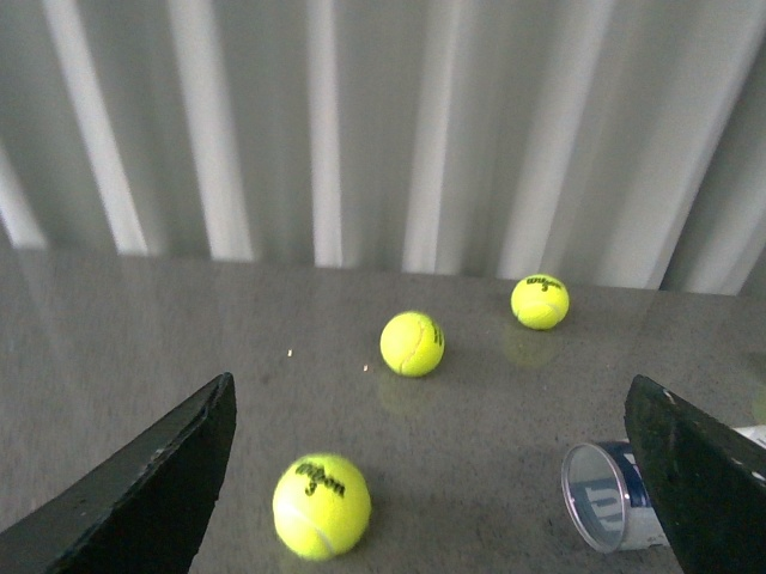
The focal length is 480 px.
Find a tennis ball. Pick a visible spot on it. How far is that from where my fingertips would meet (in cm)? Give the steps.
Where the fingertips would meet: pixel (424, 394), depth: about 10.2 cm
Tennis ball: pixel (323, 507), depth: about 31.2 cm
Ahead = object depth - fingertip depth = 31.2 - 10.2 = 21.0 cm
Right of the fingertips: about -4.8 cm
Down from the fingertips: about 11.9 cm
Straight-line distance = sqrt(ahead^2 + right^2 + down^2) = sqrt(21.0^2 + (-4.8)^2 + 11.9^2) = 24.6 cm
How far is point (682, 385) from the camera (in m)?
0.53
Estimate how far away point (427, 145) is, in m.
0.61
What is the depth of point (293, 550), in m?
0.32
